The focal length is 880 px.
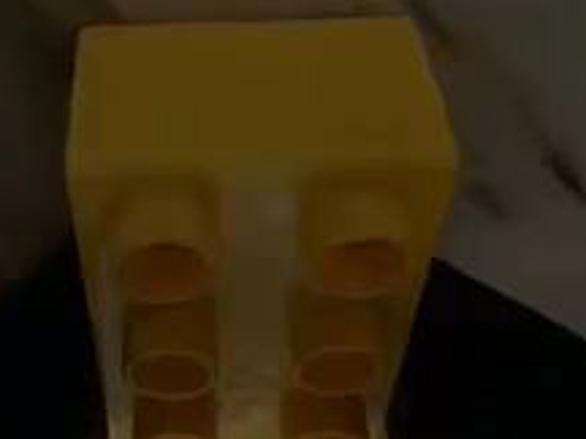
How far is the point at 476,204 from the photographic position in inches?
4.27

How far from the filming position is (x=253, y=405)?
97mm

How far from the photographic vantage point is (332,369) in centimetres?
9.1

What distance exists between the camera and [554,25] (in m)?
0.090

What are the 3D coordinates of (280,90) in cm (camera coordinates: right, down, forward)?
(-0.1, -1.1, 7.7)

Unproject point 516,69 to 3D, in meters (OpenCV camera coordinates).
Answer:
(0.023, -0.016, 0.093)

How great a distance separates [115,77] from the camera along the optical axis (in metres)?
0.077

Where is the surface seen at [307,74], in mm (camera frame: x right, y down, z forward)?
(1, -13, 78)

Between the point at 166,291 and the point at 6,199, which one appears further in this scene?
the point at 6,199

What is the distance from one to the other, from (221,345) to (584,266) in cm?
5.5

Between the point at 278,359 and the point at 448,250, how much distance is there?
3.3 centimetres

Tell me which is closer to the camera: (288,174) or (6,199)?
(288,174)

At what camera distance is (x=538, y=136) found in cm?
10.1

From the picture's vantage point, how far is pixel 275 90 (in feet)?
0.252

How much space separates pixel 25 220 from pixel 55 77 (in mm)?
22

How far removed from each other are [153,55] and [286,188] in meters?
0.018

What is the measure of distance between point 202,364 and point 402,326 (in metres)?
0.020

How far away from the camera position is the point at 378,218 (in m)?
0.075

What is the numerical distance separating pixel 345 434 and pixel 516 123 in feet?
0.125

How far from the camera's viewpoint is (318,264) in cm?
7.7
